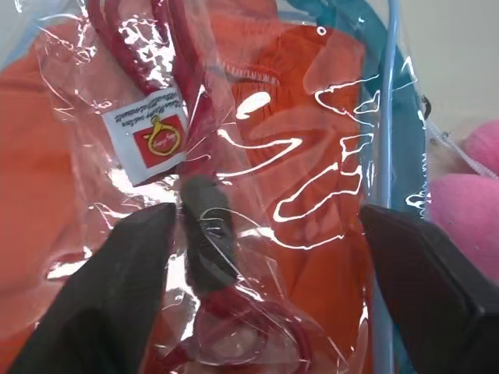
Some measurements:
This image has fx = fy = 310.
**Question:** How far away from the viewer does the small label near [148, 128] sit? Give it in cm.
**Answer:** 12.3 centimeters

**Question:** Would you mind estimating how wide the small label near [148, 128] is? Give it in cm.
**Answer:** 3.0 centimeters

